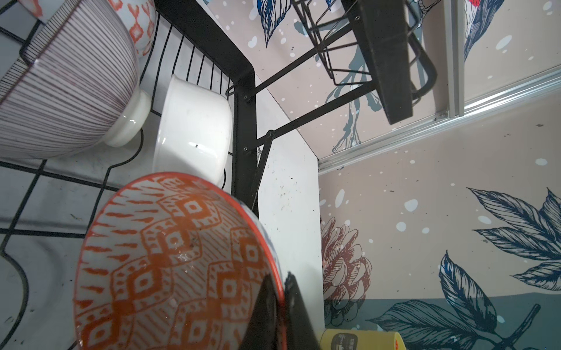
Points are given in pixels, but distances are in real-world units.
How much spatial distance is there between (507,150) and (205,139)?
661 mm

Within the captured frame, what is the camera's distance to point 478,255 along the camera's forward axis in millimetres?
398

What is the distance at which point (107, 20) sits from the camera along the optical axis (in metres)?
0.11

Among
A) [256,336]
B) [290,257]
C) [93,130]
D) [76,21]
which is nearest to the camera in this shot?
[256,336]

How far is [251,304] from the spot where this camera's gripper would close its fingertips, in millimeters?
42

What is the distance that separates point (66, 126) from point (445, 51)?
64.8cm

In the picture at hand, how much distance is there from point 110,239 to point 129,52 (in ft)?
0.35

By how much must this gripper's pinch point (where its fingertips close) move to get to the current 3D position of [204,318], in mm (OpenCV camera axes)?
(-48, 40, 35)

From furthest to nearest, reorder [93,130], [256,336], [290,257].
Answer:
[290,257]
[93,130]
[256,336]

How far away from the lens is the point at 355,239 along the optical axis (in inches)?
22.07

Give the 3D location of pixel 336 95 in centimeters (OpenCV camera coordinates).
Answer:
(16.9, -21.3, 58.5)

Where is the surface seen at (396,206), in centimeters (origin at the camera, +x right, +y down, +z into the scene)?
(32.0, 8.8, 54.0)

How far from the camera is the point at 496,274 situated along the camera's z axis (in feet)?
1.21

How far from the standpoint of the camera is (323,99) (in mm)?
598

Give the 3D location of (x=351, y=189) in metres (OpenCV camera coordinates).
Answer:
(0.237, 0.055, 0.655)

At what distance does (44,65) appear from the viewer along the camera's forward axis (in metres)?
0.09

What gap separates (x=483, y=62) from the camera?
0.48 metres

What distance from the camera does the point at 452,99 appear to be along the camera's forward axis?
0.51 m

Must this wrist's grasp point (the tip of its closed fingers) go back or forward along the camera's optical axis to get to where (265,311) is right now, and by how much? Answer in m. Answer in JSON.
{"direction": "back", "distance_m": 0.024}

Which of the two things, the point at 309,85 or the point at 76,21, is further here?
the point at 309,85

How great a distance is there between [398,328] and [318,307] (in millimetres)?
168

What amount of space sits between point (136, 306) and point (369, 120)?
673mm

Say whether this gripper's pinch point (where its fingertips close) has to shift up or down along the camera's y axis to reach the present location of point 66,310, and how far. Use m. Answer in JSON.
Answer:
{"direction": "down", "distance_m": 0.043}

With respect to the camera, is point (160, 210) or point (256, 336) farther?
point (160, 210)

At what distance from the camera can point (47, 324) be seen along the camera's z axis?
0.13 meters

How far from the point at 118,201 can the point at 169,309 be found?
77 mm
